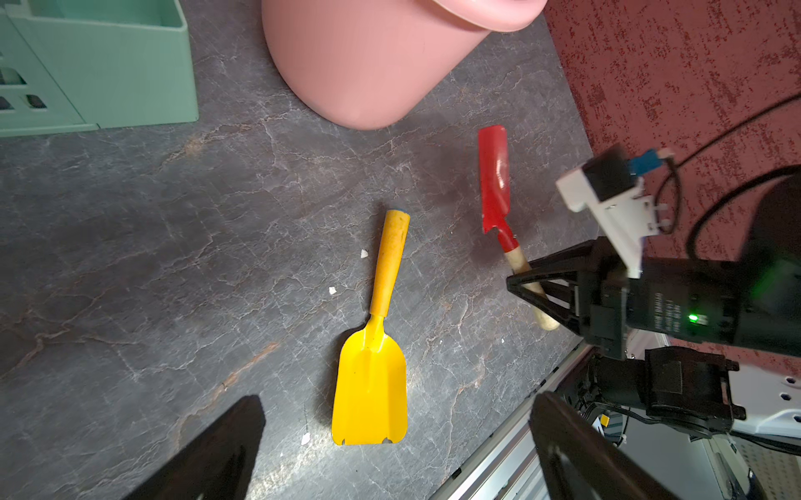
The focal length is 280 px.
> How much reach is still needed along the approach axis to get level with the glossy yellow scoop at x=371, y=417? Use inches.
4 in
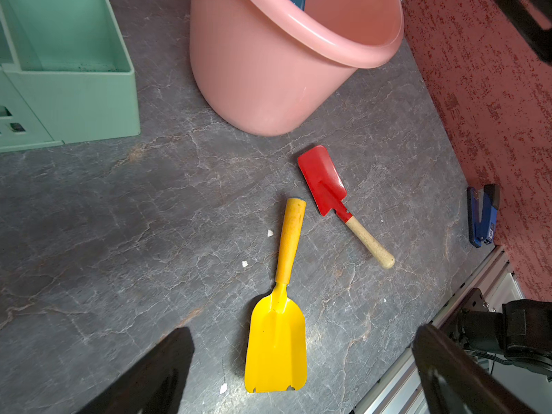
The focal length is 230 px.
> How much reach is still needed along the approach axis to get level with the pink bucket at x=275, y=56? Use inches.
7 in
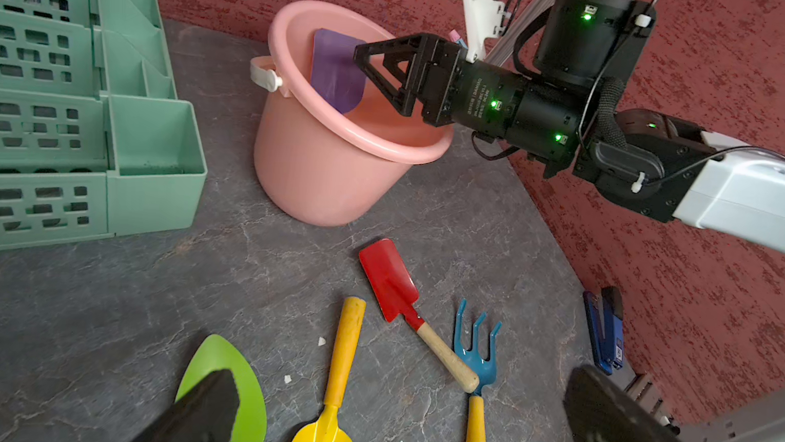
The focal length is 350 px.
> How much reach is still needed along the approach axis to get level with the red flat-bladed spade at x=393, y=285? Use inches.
12 in
